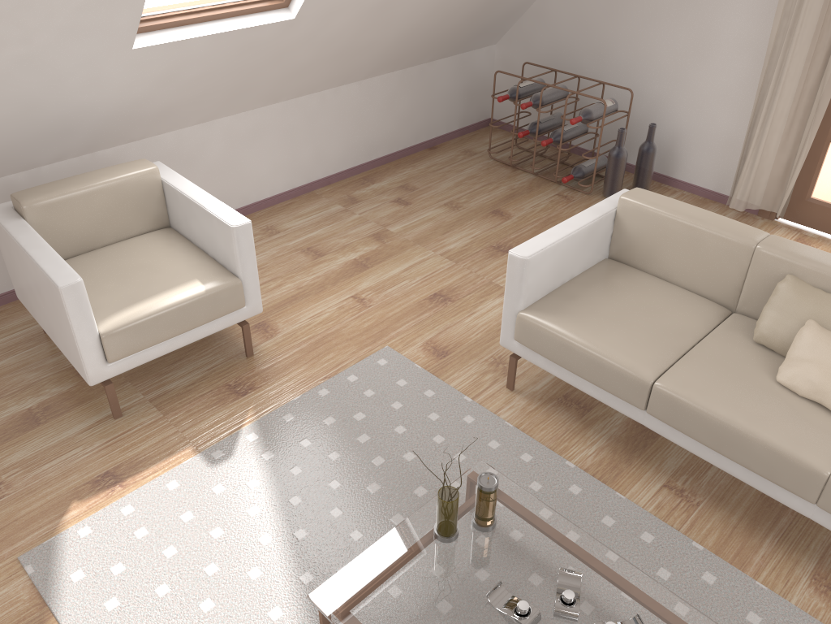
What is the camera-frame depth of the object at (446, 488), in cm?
204.7
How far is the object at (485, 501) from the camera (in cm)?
212.7
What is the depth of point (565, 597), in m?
1.936
